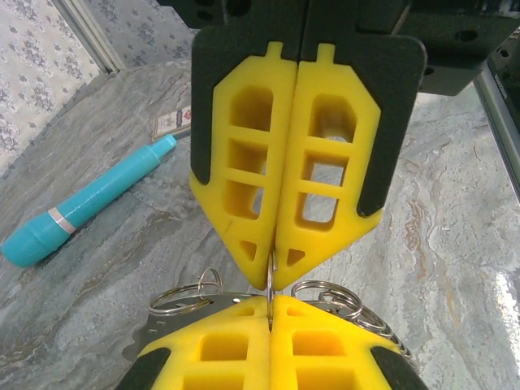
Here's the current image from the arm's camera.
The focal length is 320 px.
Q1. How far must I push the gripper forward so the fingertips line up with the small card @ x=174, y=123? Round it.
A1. approximately 39 cm

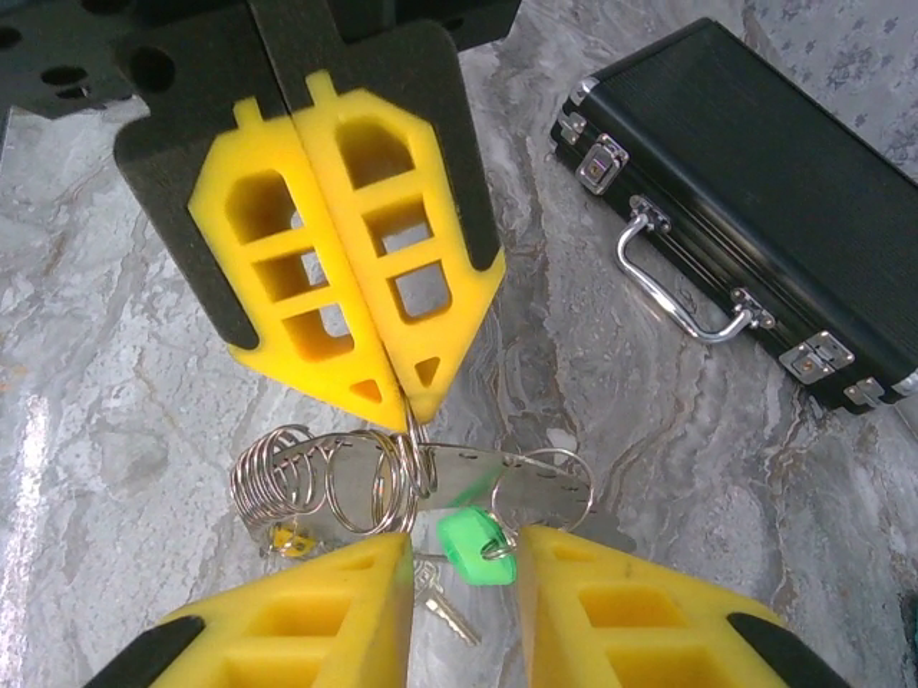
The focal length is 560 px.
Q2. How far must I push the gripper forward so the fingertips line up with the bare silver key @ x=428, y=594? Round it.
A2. approximately 12 cm

